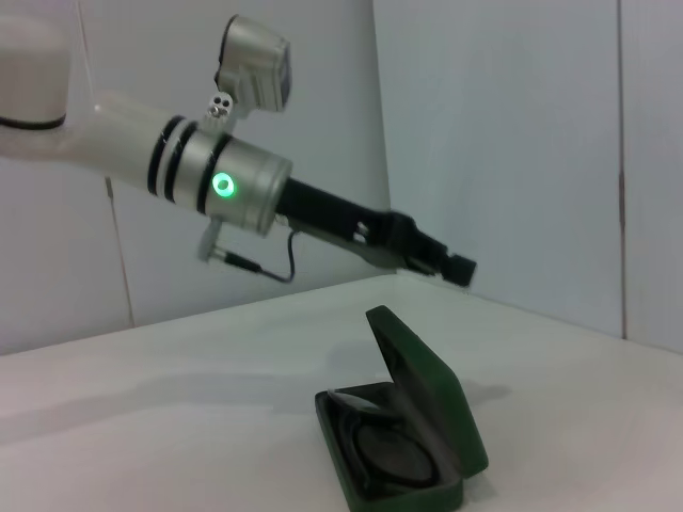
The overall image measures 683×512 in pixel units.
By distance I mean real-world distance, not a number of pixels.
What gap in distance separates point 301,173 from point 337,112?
0.333 ft

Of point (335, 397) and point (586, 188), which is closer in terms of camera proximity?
point (335, 397)

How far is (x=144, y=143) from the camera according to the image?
1.334 ft

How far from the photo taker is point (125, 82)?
0.775 metres

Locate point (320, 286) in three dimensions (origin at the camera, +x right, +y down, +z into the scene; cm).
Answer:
(-4.2, 4.2, 96.2)

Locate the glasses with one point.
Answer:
(390, 451)

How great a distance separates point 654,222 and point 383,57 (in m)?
0.469

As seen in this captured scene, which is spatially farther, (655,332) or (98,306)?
(98,306)

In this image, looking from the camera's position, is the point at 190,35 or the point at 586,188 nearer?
the point at 586,188

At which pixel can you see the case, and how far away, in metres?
[432, 389], 0.395 metres

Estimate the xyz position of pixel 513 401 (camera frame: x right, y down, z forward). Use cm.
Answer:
(13.5, 11.8, 53.2)

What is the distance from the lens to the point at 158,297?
849 mm

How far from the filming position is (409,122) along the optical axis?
0.880 m

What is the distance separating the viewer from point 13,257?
0.758 m

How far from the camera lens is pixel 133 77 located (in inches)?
30.64

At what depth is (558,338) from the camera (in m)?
0.666

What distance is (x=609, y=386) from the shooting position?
0.546 m

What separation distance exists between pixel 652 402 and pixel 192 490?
0.353 metres

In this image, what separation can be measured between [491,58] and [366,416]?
0.444 m
